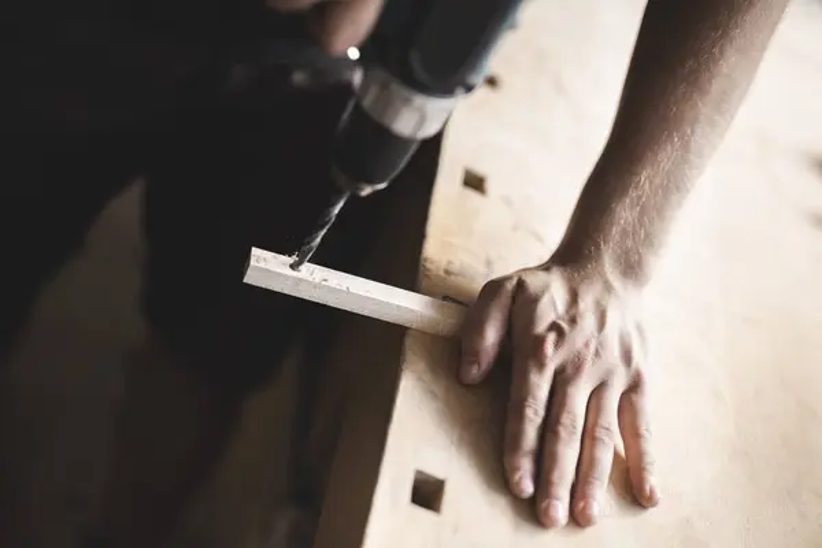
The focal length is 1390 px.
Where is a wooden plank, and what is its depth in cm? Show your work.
Pixel: (354, 295)
Edges: (250, 265), (461, 322)
Size in pixels = √((461 - 250)² + (322 - 265)²) = 219 px
Physical size ≈ 14.7 cm
Depth = focal length × physical size / size in pixels = 1390 × 14.7 / 219 = 93.3 cm
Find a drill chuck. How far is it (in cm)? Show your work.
Pixel: (384, 130)
Edges: (339, 182), (418, 92)
Size in pixels = √((418 - 339)² + (182 - 92)²) = 120 px
Physical size ≈ 7.0 cm
Depth = focal length × physical size / size in pixels = 1390 × 7.0 / 120 = 81.1 cm
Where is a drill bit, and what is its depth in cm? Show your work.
Pixel: (319, 229)
Edges: (293, 269), (345, 191)
Size in pixels = √((345 - 293)² + (269 - 191)²) = 94 px
Physical size ≈ 5.9 cm
Depth = focal length × physical size / size in pixels = 1390 × 5.9 / 94 = 87.2 cm
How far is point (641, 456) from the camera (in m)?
0.931
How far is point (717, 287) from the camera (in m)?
1.086
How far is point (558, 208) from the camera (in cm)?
109.0
